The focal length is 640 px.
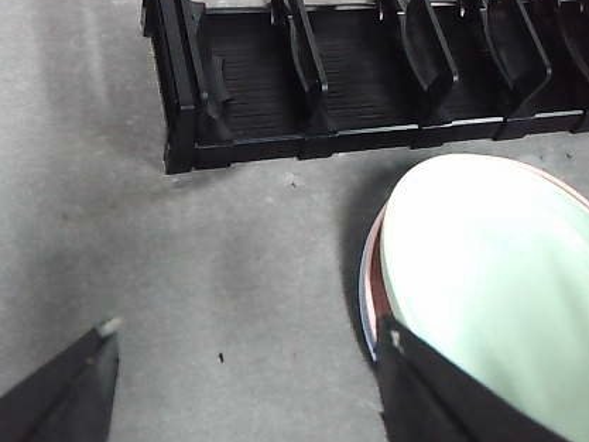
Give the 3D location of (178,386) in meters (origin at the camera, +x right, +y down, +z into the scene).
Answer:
(-0.064, 0.092, 0.358)

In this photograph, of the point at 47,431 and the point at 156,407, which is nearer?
the point at 47,431

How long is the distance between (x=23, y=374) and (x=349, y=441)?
183 mm

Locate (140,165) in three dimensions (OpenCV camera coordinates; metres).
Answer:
(-0.098, -0.035, 0.399)

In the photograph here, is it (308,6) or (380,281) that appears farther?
(308,6)

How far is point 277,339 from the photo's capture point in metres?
0.383

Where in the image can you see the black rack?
[420,69]

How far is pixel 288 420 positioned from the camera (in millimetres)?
368

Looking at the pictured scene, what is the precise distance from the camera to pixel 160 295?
373mm

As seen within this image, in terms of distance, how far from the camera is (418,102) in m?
0.444

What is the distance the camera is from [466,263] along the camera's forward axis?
0.418m

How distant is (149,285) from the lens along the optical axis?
37.3cm

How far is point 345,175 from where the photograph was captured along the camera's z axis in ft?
1.429

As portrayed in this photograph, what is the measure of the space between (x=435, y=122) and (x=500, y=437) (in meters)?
0.370

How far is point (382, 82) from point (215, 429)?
26.1cm

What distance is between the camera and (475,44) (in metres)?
0.489

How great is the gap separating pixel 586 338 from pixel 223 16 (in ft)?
1.022
